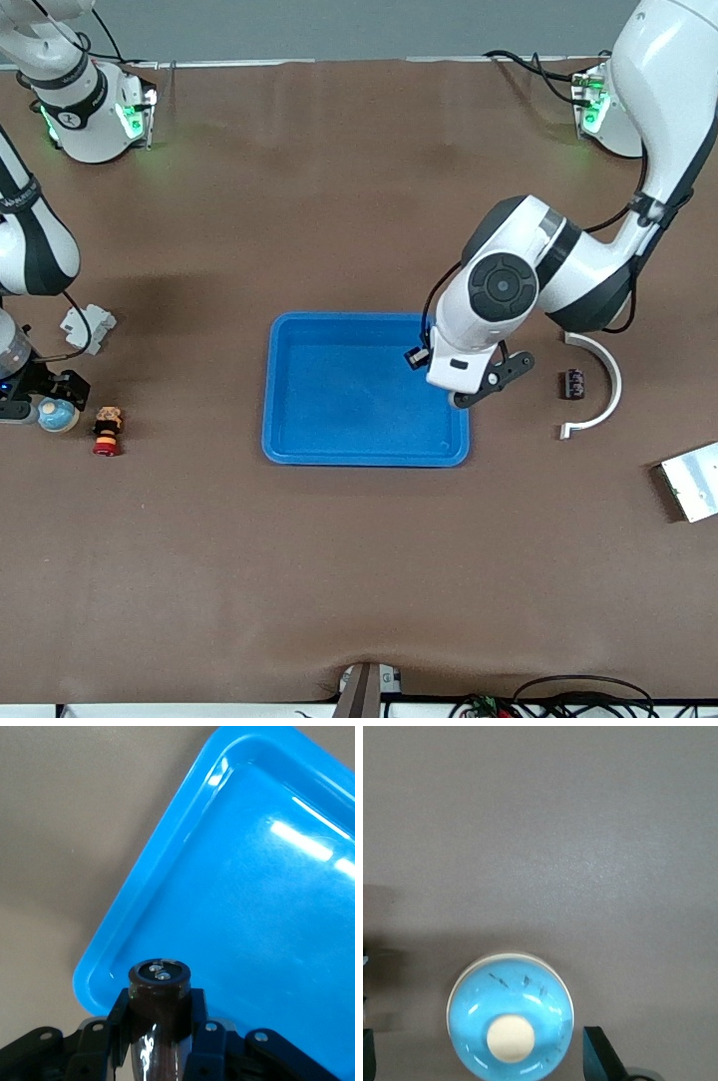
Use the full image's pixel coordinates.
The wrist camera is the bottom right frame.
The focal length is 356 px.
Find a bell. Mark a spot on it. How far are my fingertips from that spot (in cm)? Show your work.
Where the fingertips would meet: pixel (478, 1034), depth ≈ 16.4 cm
Bell: pixel (512, 1020), depth ≈ 15.1 cm
Forward = object depth − fingertip depth = 15.1 − 16.4 = -1.3 cm
Right of the fingertips ≈ 1.5 cm
Down from the fingertips ≈ -1.1 cm
Straight-line distance = √(forward² + right² + down²) = √((-1.3)² + 1.5² + (-1.1)²) = 2.3 cm
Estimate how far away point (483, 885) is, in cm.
18.8
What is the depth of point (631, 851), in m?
0.188
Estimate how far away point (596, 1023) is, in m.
0.187
